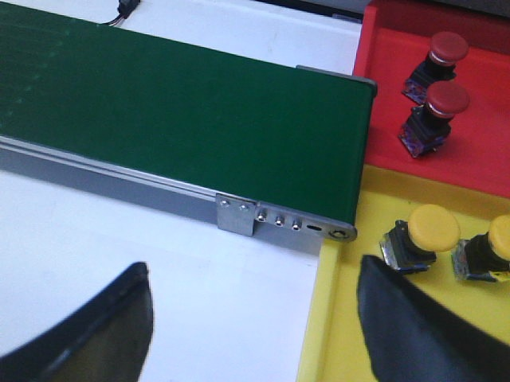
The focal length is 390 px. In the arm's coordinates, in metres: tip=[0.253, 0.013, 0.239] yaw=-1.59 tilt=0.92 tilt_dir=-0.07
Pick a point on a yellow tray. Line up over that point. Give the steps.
Yellow tray: pixel (333, 356)
Spot straight below the gripper: (246, 376)
Gap right in the image: about 0.070 m
Gap up in the image: about 0.014 m
Image right, in the arm's axes = (cos(yaw), sin(yaw)) = (cos(-1.59), sin(-1.59)) = (-0.019, -1.000)
Image up, in the arm's axes = (-sin(yaw), cos(yaw)) = (1.000, -0.019)
Move = gap right * image right + gap up * image up = 0.070 * (-0.019, -1.000) + 0.014 * (1.000, -0.019) = (0.013, -0.070) m
Target = tip + move = (0.253, 0.013) + (0.013, -0.070) = (0.266, -0.057) m
Length of the move = sqrt(0.013^2 + (-0.070)^2) = 0.071 m
Lined up to begin with (within 0.02 m)? 0.071 >= 0.02, so no
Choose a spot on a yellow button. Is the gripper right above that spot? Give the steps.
Yellow button: pixel (434, 231)
Spot straight below the gripper: (246, 376)
Gap right in the image: about 0.139 m
Gap up in the image: about 0.090 m
Image right, in the arm's axes = (cos(yaw), sin(yaw)) = (cos(-1.59), sin(-1.59)) = (-0.019, -1.000)
Image up, in the arm's axes = (-sin(yaw), cos(yaw)) = (1.000, -0.019)
Move = gap right * image right + gap up * image up = 0.139 * (-0.019, -1.000) + 0.090 * (1.000, -0.019) = (0.087, -0.141) m
Target = tip + move = (0.253, 0.013) + (0.087, -0.141) = (0.340, -0.128) m
Length of the move = sqrt(0.087^2 + (-0.141)^2) = 0.166 m
Lined up (within 0.02 m)? 0.166 >= 0.02, so no
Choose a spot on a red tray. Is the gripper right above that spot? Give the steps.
Red tray: pixel (473, 158)
Spot straight below the gripper: (246, 376)
Gap right in the image: about 0.240 m
Gap up in the image: about 0.205 m
Image right, in the arm's axes = (cos(yaw), sin(yaw)) = (cos(-1.59), sin(-1.59)) = (-0.019, -1.000)
Image up, in the arm's axes = (-sin(yaw), cos(yaw)) = (1.000, -0.019)
Move = gap right * image right + gap up * image up = 0.240 * (-0.019, -1.000) + 0.205 * (1.000, -0.019) = (0.200, -0.244) m
Target = tip + move = (0.253, 0.013) + (0.200, -0.244) = (0.453, -0.231) m
Length of the move = sqrt(0.200^2 + (-0.244)^2) = 0.315 m
Lined up (within 0.02 m)? 0.315 >= 0.02, so no
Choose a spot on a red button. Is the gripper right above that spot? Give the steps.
Red button: pixel (449, 47)
Spot straight below the gripper: (246, 376)
Gap right in the image: about 0.201 m
Gap up in the image: about 0.285 m
Image right, in the arm's axes = (cos(yaw), sin(yaw)) = (cos(-1.59), sin(-1.59)) = (-0.019, -1.000)
Image up, in the arm's axes = (-sin(yaw), cos(yaw)) = (1.000, -0.019)
Move = gap right * image right + gap up * image up = 0.201 * (-0.019, -1.000) + 0.285 * (1.000, -0.019) = (0.281, -0.206) m
Target = tip + move = (0.253, 0.013) + (0.281, -0.206) = (0.534, -0.193) m
Length of the move = sqrt(0.281^2 + (-0.206)^2) = 0.348 m
Lined up (within 0.02 m)? 0.348 >= 0.02, so no
